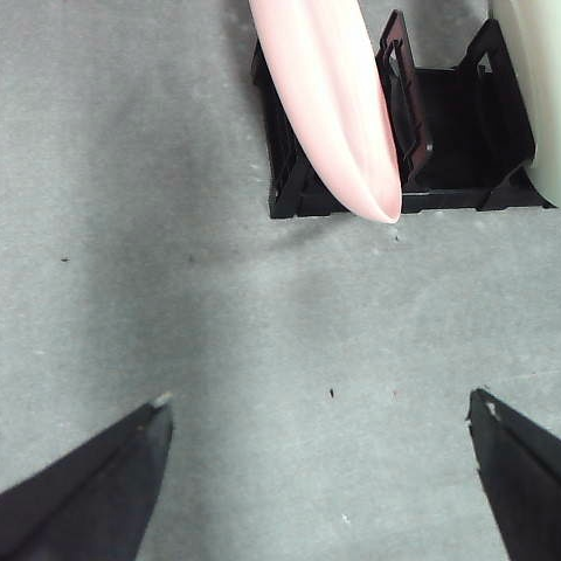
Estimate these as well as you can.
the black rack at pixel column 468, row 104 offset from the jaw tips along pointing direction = 33.1 centimetres
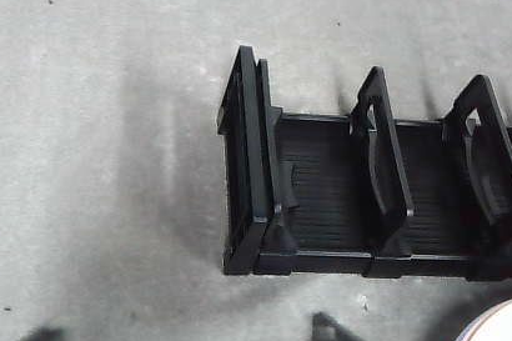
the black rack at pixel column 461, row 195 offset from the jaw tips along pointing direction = 25.4 centimetres
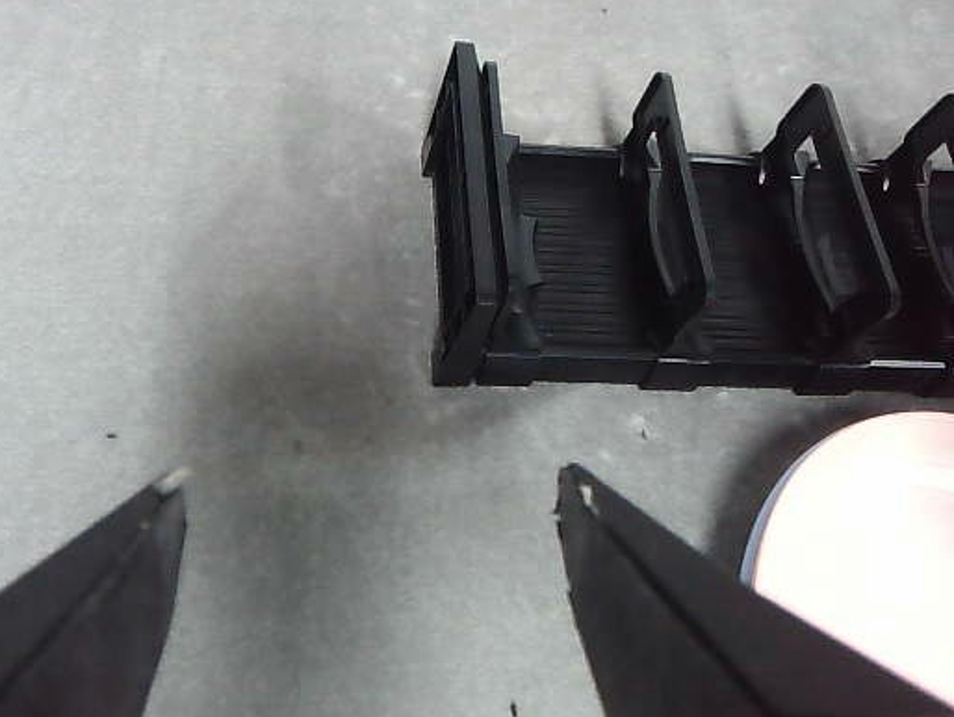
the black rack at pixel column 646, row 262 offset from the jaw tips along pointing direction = 25.1 centimetres
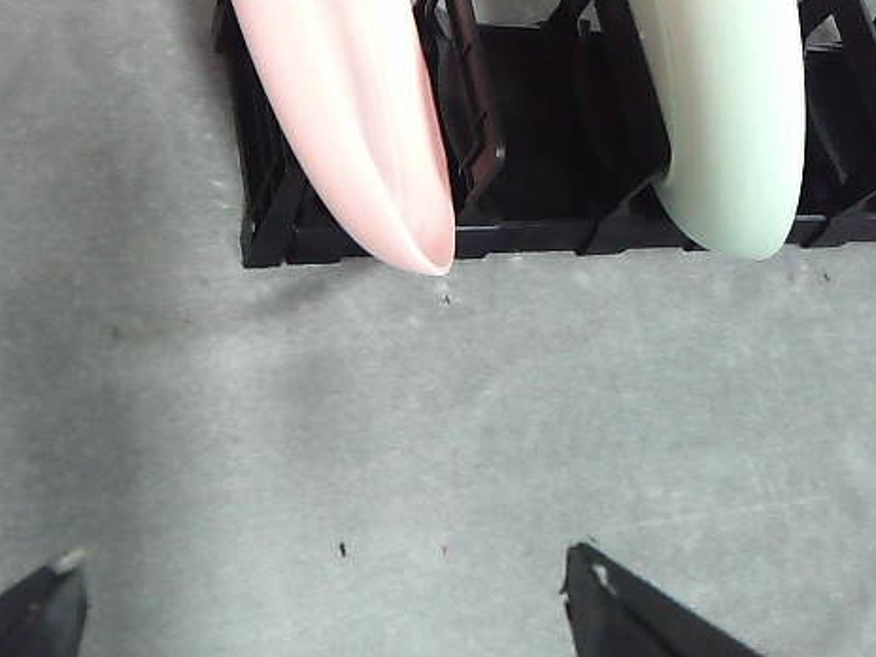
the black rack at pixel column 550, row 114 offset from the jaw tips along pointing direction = 32.4 centimetres
